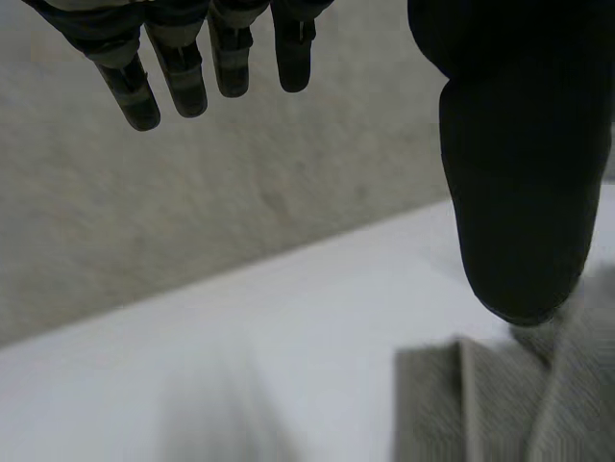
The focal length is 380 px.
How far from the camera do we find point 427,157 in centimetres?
79.9

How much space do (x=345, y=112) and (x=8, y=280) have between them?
0.616 m

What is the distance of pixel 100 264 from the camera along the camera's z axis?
1.983 feet

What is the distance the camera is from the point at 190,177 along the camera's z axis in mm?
627

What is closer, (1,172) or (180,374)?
(180,374)

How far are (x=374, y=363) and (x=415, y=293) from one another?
145mm

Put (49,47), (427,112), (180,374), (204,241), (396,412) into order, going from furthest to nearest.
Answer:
(427,112), (204,241), (49,47), (180,374), (396,412)

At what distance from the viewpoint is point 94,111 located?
55.4 centimetres

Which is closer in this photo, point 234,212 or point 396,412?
point 396,412

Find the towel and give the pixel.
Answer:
(501, 403)

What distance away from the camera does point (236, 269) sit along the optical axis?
0.690 metres

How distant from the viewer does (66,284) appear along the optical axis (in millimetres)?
592

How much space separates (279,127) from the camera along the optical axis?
26.15 inches

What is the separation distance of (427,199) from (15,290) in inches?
30.12

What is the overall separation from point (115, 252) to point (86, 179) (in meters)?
0.122

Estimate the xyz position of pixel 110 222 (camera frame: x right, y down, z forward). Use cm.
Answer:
(-31.5, -1.8, 59.6)

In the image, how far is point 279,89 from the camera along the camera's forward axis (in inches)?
25.55

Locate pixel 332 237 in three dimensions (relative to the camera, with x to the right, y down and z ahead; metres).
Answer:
(0.047, 0.006, 0.751)
